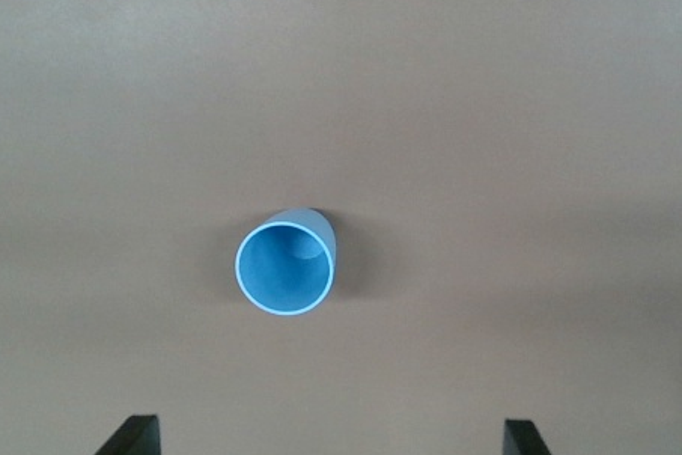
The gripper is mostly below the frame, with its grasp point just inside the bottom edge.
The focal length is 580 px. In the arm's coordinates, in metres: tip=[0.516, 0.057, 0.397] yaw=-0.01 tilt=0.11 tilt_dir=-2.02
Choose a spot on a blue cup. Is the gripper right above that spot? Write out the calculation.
Blue cup: at (286, 256)
Spot straight below the gripper: (378, 195)
Offset right in the image ≈ -0.086 m
Offset up in the image ≈ -0.056 m
Image right, in the arm's axes = (cos(yaw), sin(yaw)) = (cos(-0.01), sin(-0.01)) = (1.000, -0.010)
Image up, in the arm's axes = (-sin(yaw), cos(yaw)) = (0.010, 1.000)
Move = offset right × image right + offset up × image up = -0.086 × (1.000, -0.010) + (-0.056) × (0.010, 1.000) = (-0.087, -0.055) m
Goal = tip + move = (0.516, 0.057) + (-0.087, -0.055) = (0.429, 0.002) m
Distance to move = √((-0.087)² + (-0.055)²) = 0.103 m
Lined up (within 0.02 m)? 0.103 ≥ 0.02, so no
